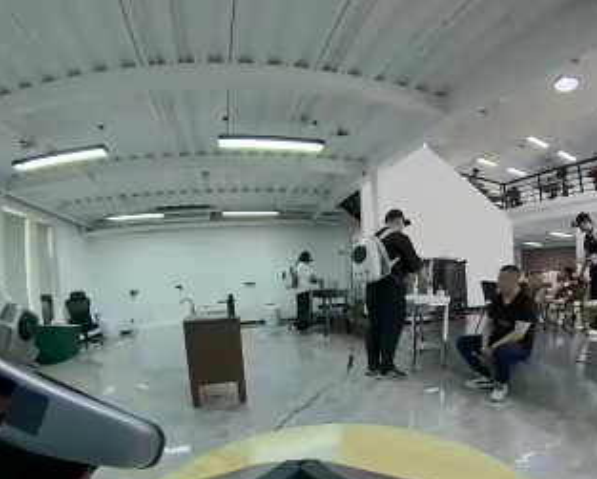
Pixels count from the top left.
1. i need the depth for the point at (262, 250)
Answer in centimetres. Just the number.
513.9
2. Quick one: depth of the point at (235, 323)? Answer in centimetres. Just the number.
213.7
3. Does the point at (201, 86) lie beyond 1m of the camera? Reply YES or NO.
YES
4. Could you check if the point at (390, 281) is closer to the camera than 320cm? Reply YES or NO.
YES
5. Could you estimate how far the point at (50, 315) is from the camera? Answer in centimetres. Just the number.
443.6
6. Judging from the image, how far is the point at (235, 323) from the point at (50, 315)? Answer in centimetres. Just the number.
487.6
